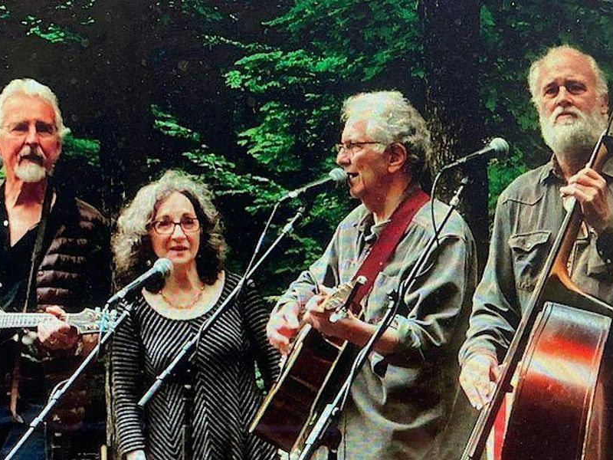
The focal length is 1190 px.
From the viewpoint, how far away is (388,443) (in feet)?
18.2

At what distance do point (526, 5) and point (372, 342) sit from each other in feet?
6.26

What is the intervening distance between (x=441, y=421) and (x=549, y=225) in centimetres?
106

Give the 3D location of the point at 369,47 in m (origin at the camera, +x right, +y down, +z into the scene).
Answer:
(0.32, -0.92, 6.02)

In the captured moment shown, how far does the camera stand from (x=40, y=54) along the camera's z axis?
6.04 m

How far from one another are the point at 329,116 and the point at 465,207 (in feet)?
2.73

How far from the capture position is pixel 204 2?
6.09 metres

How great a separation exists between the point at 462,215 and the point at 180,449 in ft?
5.72

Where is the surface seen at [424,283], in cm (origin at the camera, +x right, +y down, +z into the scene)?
(55, 25, 557)

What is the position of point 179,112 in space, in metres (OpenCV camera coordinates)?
(-0.64, -0.60, 6.03)

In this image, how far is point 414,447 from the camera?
218 inches

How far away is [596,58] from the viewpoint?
19.1 ft

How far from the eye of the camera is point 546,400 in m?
5.26

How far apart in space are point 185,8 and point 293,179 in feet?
3.48

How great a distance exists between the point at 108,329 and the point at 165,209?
2.17 feet

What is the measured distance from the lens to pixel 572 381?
5.28 metres

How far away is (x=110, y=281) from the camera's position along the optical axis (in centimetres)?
587

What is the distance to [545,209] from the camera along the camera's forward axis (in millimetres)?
5688
